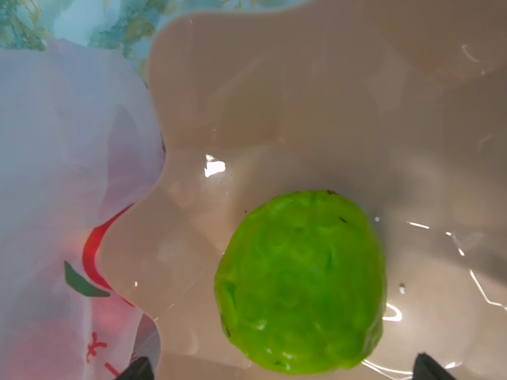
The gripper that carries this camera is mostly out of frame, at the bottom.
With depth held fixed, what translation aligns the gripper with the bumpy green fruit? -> Right 0.8 cm, then up 3.0 cm.
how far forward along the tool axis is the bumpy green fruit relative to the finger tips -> Approximately 0.7 cm.
